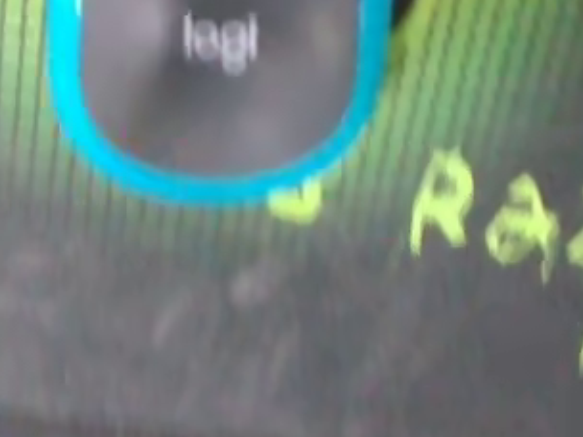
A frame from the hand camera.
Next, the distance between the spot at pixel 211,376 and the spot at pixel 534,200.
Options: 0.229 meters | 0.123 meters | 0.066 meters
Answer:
0.066 meters
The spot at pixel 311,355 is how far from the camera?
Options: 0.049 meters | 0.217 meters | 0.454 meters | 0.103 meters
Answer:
0.217 meters
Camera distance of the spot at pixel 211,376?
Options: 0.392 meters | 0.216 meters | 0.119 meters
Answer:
0.216 meters
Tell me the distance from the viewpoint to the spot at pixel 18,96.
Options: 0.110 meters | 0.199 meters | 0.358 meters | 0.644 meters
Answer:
0.199 meters
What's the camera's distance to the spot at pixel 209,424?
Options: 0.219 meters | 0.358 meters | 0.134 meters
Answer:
0.219 meters
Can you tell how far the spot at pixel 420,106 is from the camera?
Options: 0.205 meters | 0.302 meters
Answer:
0.205 meters
